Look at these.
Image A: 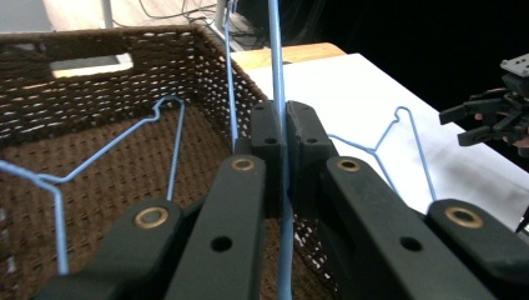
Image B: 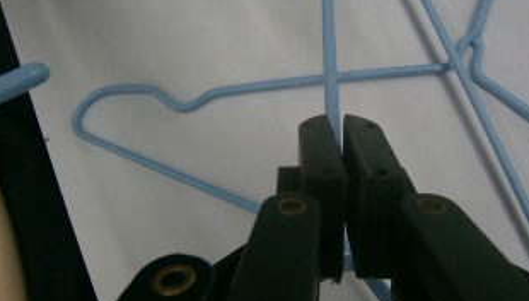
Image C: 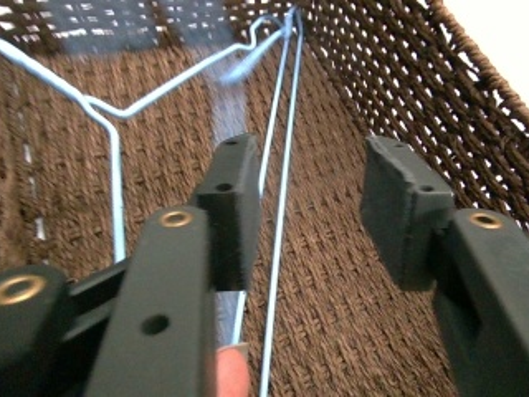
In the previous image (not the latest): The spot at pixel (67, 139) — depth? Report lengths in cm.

About 23.6 centimetres.

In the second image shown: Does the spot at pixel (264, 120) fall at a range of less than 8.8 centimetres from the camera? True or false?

False.

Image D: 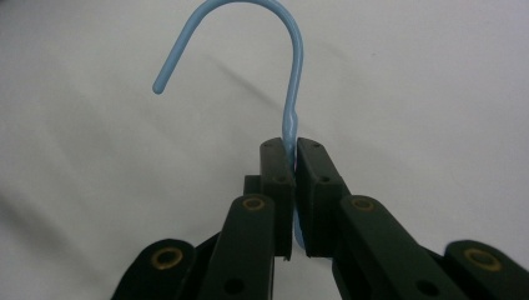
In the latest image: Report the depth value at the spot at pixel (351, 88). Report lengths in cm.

15.6 centimetres or so.

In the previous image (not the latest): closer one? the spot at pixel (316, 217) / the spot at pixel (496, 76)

That would be the spot at pixel (496, 76).

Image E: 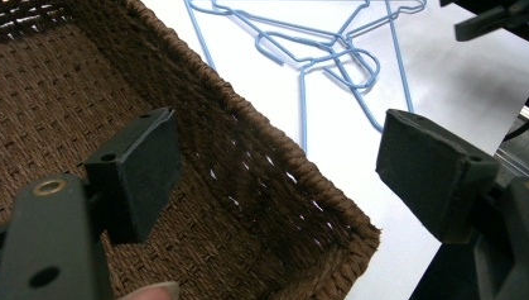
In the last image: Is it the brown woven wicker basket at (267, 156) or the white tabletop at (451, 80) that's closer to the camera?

Should be the brown woven wicker basket.

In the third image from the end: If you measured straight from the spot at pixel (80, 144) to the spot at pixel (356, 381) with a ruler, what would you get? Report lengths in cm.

Close to 22.2 centimetres.

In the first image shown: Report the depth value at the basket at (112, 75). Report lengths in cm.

Its depth is about 32.3 centimetres.

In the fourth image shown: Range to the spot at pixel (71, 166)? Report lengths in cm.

Around 15.3 centimetres.

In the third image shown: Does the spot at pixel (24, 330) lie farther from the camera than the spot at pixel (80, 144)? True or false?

False.

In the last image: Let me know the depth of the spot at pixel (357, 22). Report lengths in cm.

The spot at pixel (357, 22) sits about 41.0 centimetres away.

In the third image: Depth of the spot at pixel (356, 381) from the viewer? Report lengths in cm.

The camera is 20.1 centimetres from the spot at pixel (356, 381).

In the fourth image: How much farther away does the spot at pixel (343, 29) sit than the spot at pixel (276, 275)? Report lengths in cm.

By about 2.9 centimetres.

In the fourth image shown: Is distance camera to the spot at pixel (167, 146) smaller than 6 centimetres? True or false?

False.

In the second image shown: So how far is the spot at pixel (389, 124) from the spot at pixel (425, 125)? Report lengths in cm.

I'd say 1.7 centimetres.

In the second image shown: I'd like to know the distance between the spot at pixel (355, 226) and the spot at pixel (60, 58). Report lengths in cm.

About 23.7 centimetres, straight-line.

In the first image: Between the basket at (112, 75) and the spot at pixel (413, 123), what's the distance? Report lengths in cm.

Approximately 55.7 centimetres.

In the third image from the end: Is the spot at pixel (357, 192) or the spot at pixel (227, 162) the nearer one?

Pretty sure it's the spot at pixel (227, 162).

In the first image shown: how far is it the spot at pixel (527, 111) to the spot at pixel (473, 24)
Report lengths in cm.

Straight line: 96.0 centimetres.

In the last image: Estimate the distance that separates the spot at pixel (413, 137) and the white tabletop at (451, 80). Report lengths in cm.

roughly 35.5 centimetres

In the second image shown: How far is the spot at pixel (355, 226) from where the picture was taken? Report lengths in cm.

I'd say 8.3 centimetres.

